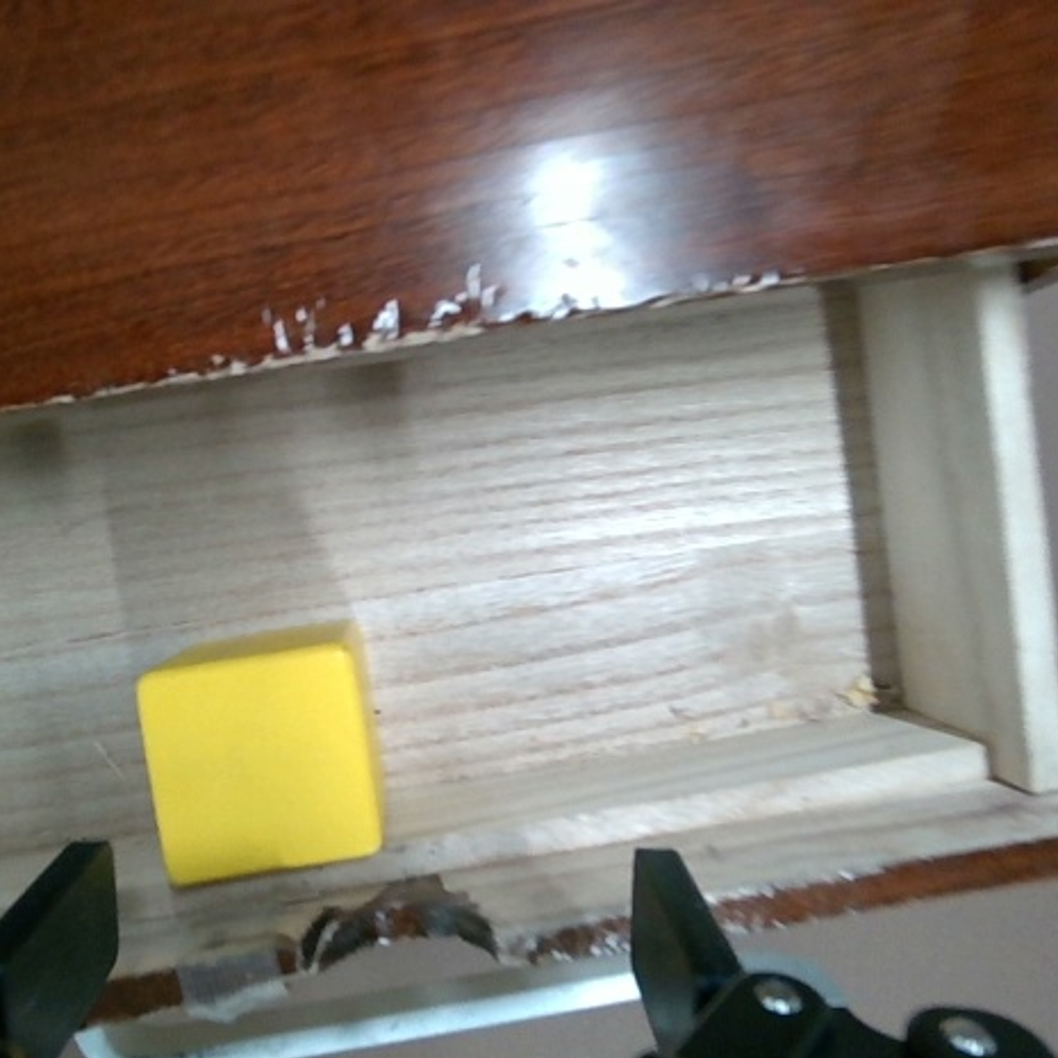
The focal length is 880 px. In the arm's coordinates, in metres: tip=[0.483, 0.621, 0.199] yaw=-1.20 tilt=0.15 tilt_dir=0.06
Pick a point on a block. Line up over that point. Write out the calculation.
Block: pixel (262, 758)
Going straight down, the gripper lands at: (384, 820)
Offset right in the image ≈ -0.027 m
Offset up in the image ≈ 0.015 m
Image right, in the arm's axes = (cos(yaw), sin(yaw)) = (cos(-1.20), sin(-1.20)) = (0.362, -0.932)
Image up, in the arm's axes = (-sin(yaw), cos(yaw)) = (0.932, 0.362)
Move = offset right · image right + offset up · image up = -0.027 · (0.362, -0.932) + 0.015 · (0.932, 0.362) = (0.004, 0.031) m
Target = tip + move = (0.483, 0.621) + (0.004, 0.031) = (0.487, 0.652) m
Distance to move = √(0.004² + 0.031²) = 0.031 m
Already lined up (within 0.02 m)? 0.031 ≥ 0.02, so no
